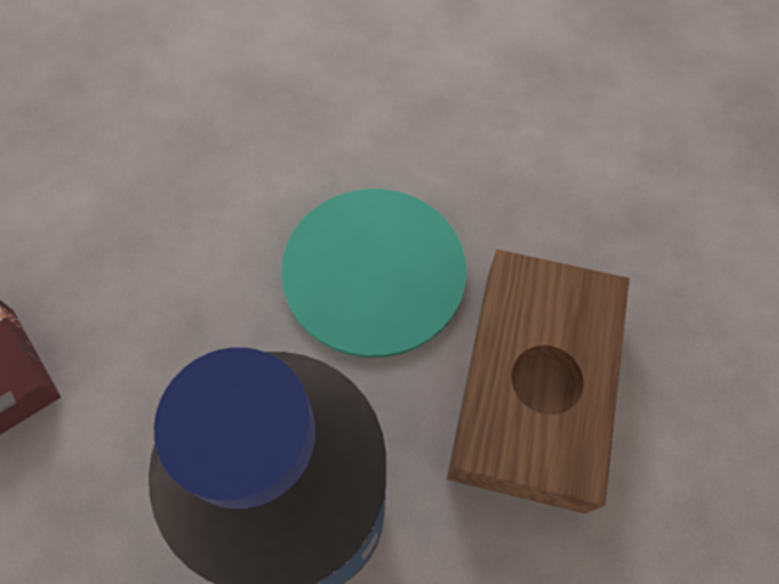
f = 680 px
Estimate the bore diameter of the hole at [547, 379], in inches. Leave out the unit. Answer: 1.1
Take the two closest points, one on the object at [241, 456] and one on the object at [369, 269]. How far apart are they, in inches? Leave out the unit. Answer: 1.5
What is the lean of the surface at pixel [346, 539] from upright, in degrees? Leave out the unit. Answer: 29
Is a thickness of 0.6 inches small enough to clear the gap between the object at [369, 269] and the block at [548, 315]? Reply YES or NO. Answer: NO
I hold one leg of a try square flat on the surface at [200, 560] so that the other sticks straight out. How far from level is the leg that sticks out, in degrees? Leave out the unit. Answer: 29
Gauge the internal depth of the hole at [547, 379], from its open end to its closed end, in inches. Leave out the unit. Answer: 0.5
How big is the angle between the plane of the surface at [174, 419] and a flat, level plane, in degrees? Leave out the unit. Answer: 0
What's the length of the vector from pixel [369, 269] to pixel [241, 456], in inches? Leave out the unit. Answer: 7.5
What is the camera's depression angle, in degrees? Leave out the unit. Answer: 66
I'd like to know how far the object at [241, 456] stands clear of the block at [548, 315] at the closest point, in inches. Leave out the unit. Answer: 1.1
